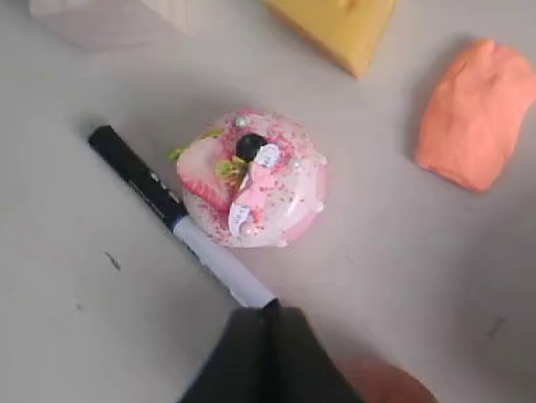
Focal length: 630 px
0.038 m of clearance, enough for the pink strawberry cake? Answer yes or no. No.
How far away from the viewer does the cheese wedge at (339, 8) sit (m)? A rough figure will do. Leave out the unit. 0.31
